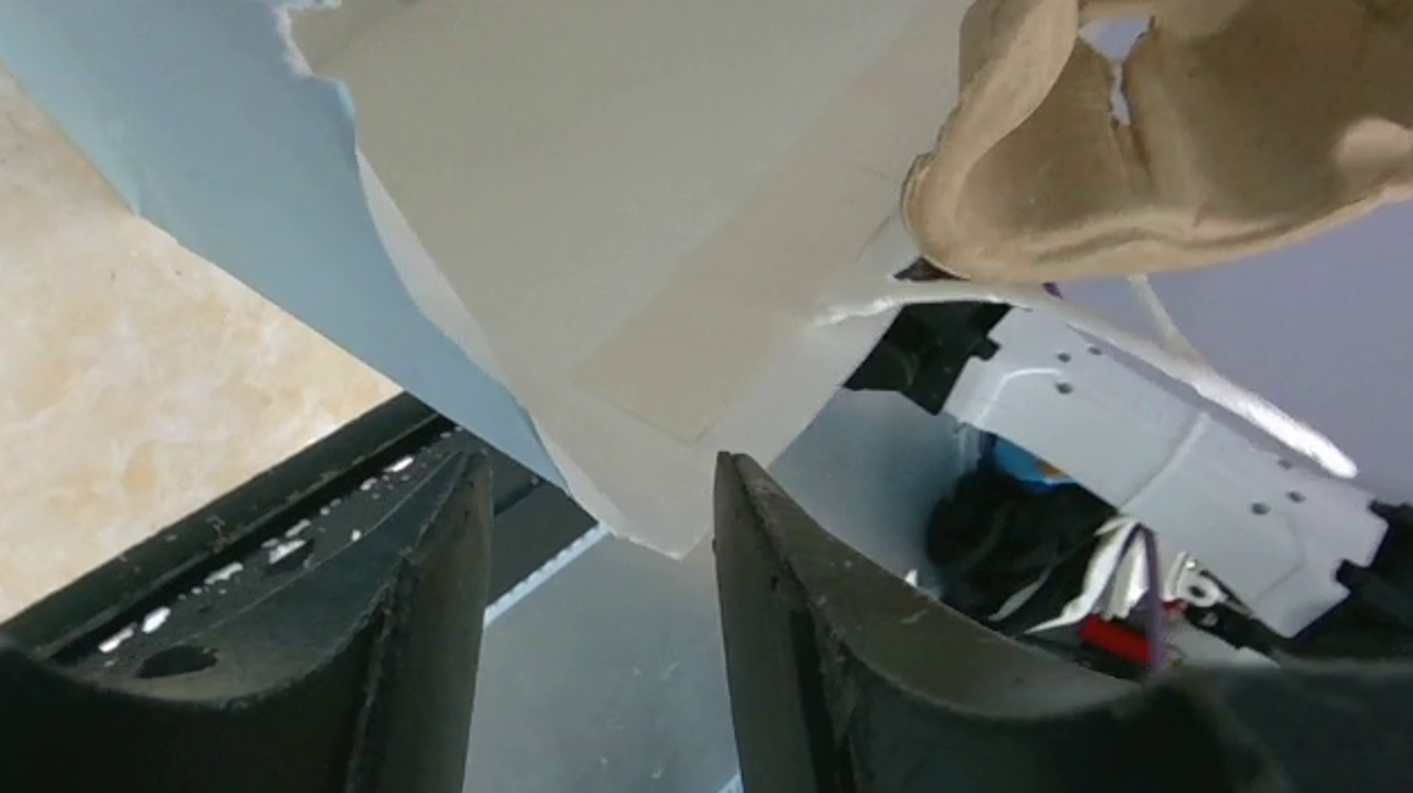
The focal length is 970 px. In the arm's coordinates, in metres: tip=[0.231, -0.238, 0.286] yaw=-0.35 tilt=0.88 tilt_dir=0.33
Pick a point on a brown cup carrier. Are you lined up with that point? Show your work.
Brown cup carrier: pixel (1328, 79)
Going straight down, the gripper lands at: (65, 195)
Error right in the picture ≈ 0.120 m
Error up in the picture ≈ 0.056 m
Picture right, in the arm's axes = (cos(yaw), sin(yaw)) = (cos(-0.35), sin(-0.35)) = (0.939, -0.343)
Picture up, in the arm's axes = (-sin(yaw), cos(yaw)) = (0.343, 0.939)
Move = error right * picture right + error up * picture up = 0.120 * (0.939, -0.343) + 0.056 * (0.343, 0.939) = (0.132, 0.011) m
New position = tip + move = (0.231, -0.238) + (0.132, 0.011) = (0.363, -0.227) m
Length of the move = sqrt(0.132^2 + 0.011^2) = 0.132 m
Lined up (within 0.02 m)? 0.132 >= 0.02, so no
